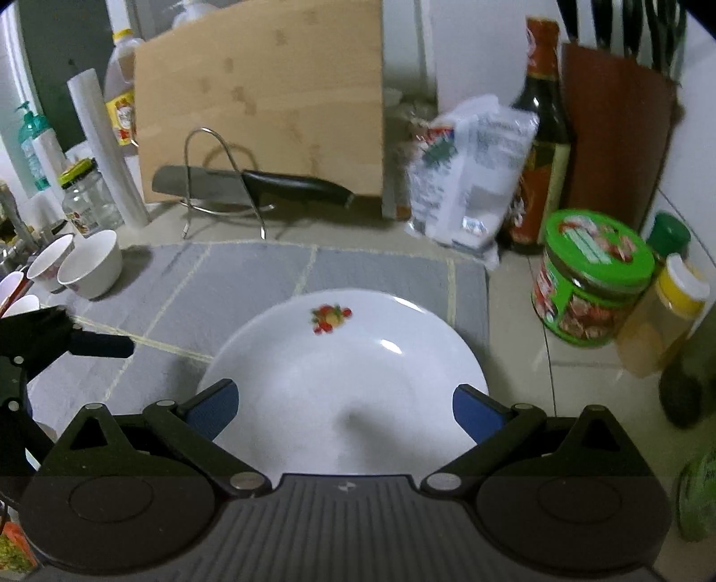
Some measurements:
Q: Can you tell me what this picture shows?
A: A robot gripper is in front of a white plate on a grey cloth, on a kitchen counter with bowls, jars, bottles, a knife and a wooden board around it.
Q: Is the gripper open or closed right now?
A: It's open.
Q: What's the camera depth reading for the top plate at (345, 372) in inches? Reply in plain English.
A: It's 9.4 in away.
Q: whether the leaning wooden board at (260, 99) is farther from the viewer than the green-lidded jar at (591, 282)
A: yes
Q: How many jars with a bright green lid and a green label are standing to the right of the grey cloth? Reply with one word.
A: One
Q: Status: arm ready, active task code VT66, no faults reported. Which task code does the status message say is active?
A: VT66
